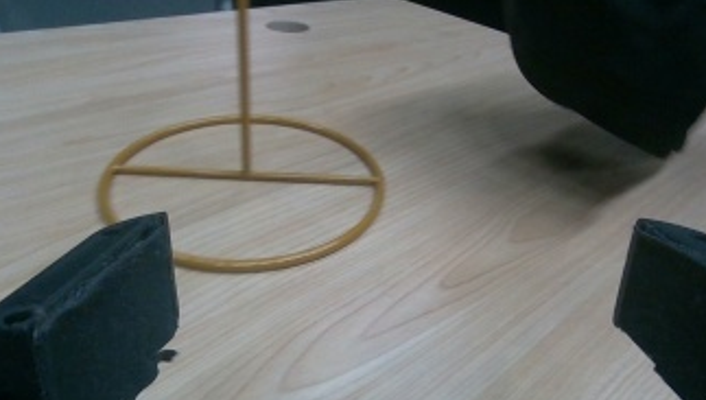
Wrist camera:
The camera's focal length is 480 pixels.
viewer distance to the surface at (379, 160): 32 centimeters.
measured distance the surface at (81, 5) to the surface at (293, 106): 154 centimeters.
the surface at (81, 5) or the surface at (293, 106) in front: The surface at (293, 106).
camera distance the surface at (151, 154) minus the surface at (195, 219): 5 centimeters.
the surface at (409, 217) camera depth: 27 centimeters.
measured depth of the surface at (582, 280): 23 centimeters.
